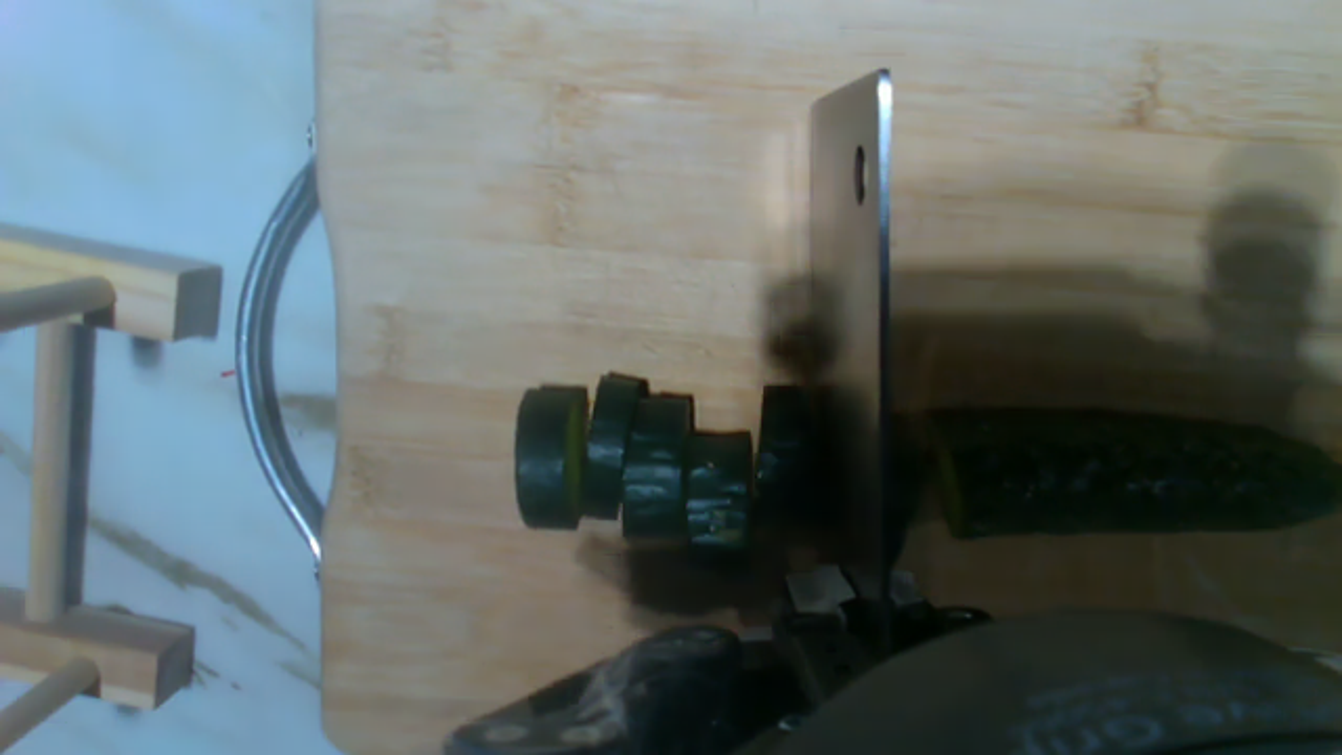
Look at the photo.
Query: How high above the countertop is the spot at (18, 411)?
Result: Approx. 0.0 centimetres
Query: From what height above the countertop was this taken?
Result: Approx. 26.3 centimetres
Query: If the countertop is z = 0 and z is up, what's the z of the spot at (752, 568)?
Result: Approx. 1.6 centimetres
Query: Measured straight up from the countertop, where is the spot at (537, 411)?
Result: Approx. 4.1 centimetres
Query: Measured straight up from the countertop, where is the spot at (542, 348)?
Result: Approx. 1.7 centimetres
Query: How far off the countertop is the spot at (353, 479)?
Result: Approx. 1.7 centimetres
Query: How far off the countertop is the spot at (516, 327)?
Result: Approx. 1.7 centimetres
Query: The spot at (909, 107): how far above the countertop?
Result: Approx. 1.7 centimetres
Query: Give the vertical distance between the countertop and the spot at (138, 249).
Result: Approx. 0.0 centimetres
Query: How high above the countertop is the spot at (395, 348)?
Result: Approx. 1.7 centimetres
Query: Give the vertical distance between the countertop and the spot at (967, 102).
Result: Approx. 1.7 centimetres
